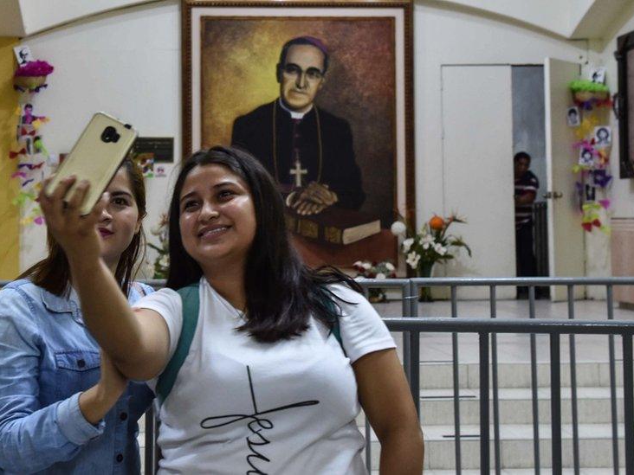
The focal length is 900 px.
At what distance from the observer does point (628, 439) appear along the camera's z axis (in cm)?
222

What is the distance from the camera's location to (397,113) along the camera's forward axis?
10265 mm

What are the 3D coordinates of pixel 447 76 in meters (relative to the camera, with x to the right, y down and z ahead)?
(1.50, -1.85, 10.36)

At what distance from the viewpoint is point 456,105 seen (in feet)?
34.0

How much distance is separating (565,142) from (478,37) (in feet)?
5.24

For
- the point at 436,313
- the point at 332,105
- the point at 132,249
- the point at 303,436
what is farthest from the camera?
the point at 332,105

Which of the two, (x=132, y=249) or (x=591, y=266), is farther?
(x=591, y=266)

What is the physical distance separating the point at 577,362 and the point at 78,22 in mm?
6842

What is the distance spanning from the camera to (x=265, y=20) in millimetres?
10215

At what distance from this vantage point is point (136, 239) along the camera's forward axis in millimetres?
2003

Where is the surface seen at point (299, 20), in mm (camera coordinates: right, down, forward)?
(-202, -2469, 10225)

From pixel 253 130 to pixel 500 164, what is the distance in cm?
285

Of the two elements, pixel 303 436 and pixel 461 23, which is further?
pixel 461 23

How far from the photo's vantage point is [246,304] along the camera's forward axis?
5.62ft

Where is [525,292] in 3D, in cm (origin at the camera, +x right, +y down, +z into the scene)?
(244, 65, 1055)

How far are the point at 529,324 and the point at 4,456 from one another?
1.27m

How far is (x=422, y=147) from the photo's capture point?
10.3 metres

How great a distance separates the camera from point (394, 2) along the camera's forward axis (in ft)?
33.7

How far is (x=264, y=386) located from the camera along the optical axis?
1576 mm

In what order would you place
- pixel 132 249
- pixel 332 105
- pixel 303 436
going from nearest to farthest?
1. pixel 303 436
2. pixel 132 249
3. pixel 332 105

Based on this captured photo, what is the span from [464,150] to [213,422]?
9.06 metres

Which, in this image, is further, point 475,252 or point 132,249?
point 475,252

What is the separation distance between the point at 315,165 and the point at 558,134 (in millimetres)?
2678
